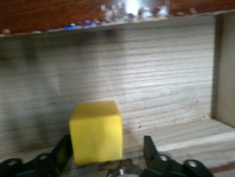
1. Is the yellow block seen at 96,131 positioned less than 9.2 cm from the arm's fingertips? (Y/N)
Y
